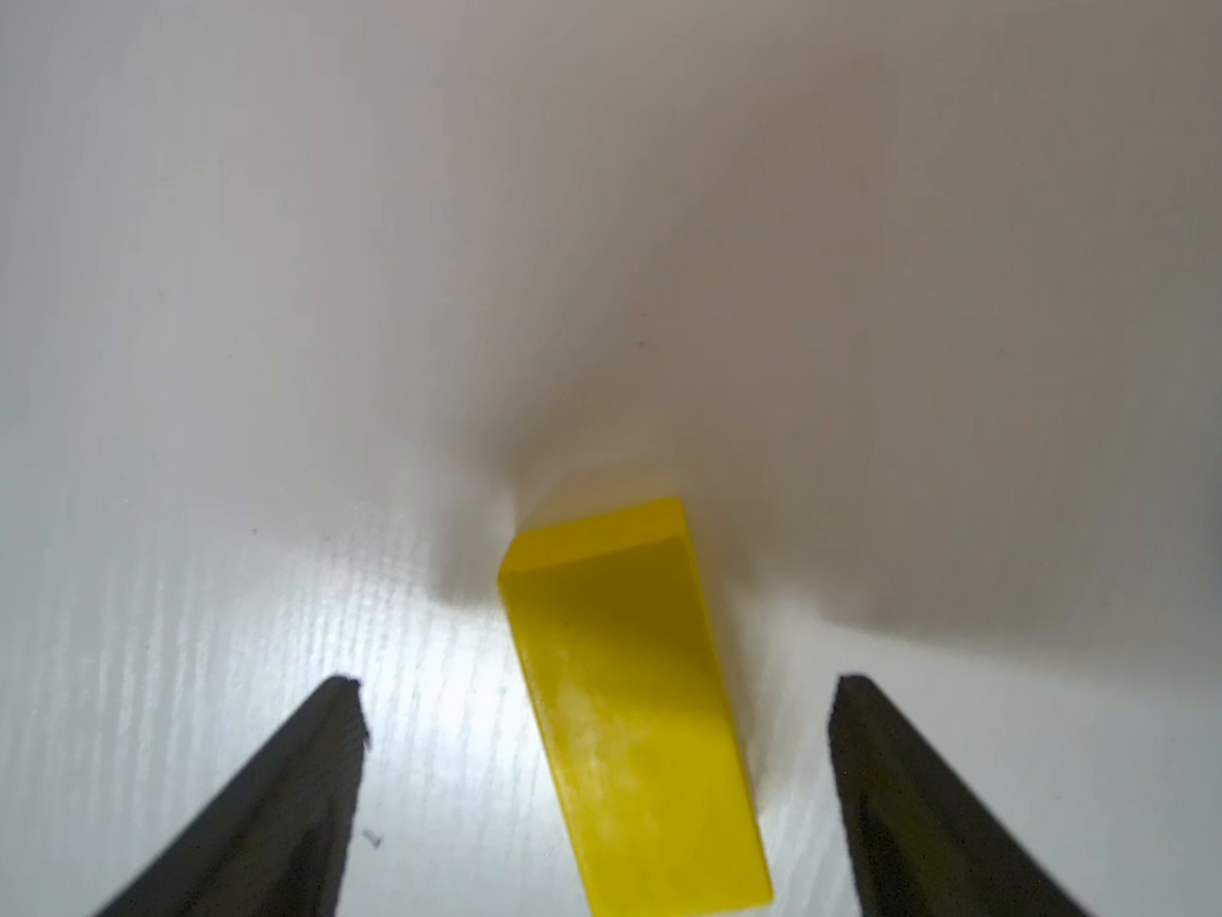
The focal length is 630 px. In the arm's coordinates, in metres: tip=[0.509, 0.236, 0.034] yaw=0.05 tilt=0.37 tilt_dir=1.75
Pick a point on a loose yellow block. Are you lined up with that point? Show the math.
Loose yellow block: pixel (630, 707)
Where the gripper would land: (590, 705)
Error right in the image ~ 0.006 m
Error up in the image ~ 0.000 m
Image right, in the arm's axes = (cos(yaw), sin(yaw)) = (cos(0.05), sin(0.05)) = (0.999, 0.050)
Image up, in the arm's axes = (-sin(yaw), cos(yaw)) = (-0.050, 0.999)
Move = error right * image right + error up * image up = 0.006 * (0.999, 0.050) + 0.000 * (-0.050, 0.999) = (0.006, 0.000) m
New position = tip + move = (0.509, 0.236) + (0.006, 0.000) = (0.515, 0.236) m
Distance to move = sqrt(0.006**2 + 0.000**2) = 0.006 m
Lined up (within 0.02 m)? 0.006 < 0.02, so yes
